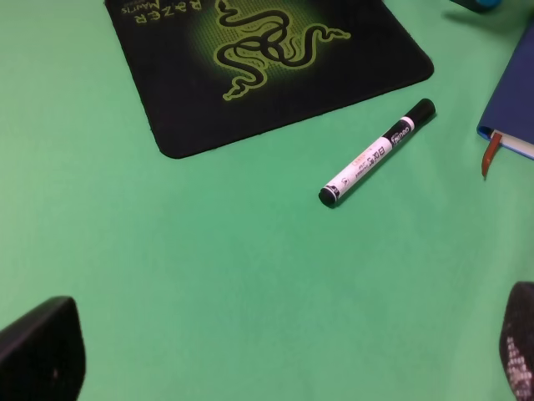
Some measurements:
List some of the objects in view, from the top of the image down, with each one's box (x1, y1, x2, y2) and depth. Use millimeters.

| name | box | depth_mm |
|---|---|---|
| black mouse pad | [106, 0, 433, 158] | 493 |
| dark blue notebook | [477, 20, 534, 159] | 453 |
| black and white marker | [319, 99, 436, 206] | 459 |

